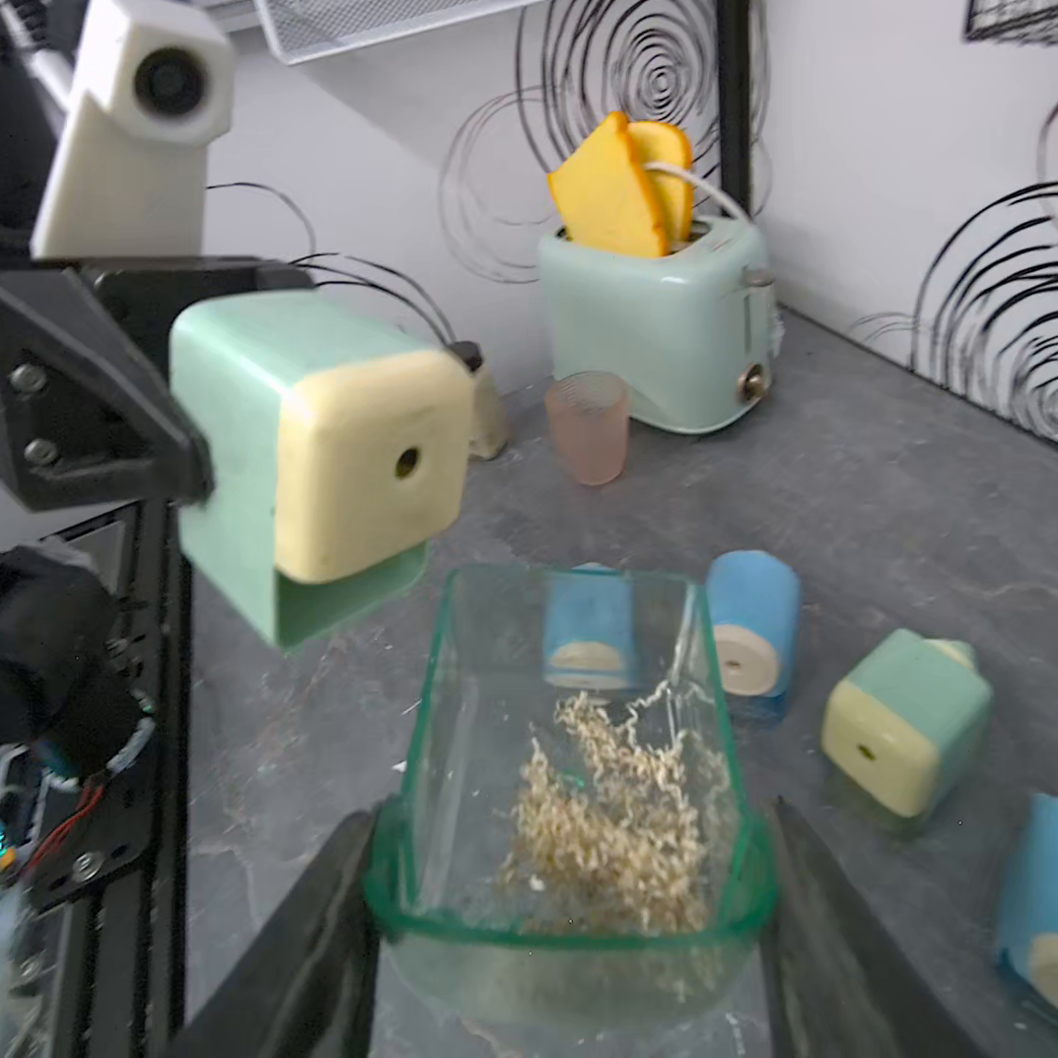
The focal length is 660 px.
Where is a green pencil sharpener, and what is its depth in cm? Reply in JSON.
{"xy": [327, 410], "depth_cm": 14.5}
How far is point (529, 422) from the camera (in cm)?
71.4
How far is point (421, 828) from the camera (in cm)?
10.5
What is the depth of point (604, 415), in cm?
56.5
